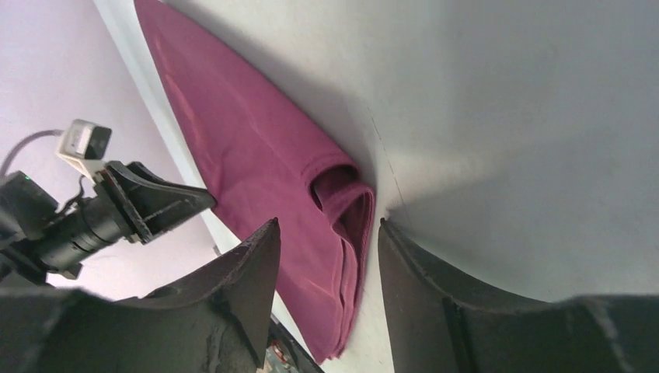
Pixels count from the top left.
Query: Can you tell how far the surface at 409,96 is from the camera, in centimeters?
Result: 10.5 centimeters
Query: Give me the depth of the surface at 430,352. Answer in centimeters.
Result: 7.2 centimeters
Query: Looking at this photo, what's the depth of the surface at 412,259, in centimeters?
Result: 9.6 centimeters
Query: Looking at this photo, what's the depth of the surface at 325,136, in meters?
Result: 0.146 meters
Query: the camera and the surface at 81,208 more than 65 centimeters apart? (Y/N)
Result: N
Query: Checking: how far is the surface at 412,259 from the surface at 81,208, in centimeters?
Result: 42.1 centimeters
